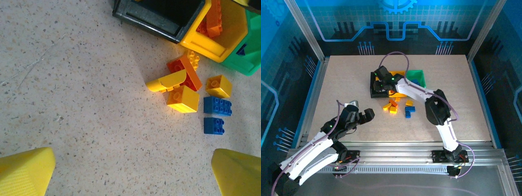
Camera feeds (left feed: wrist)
In gripper coordinates, the offset from the fingertips to the yellow bin at (204, 43) is 0.124 meters right, 0.032 meters up and 0.226 meters forward.
The left-right offset of the green bin at (248, 61) with respect to the end effector is 0.258 meters right.
Relative to the camera, the green bin at (248, 61) sits at a depth of 0.351 meters.
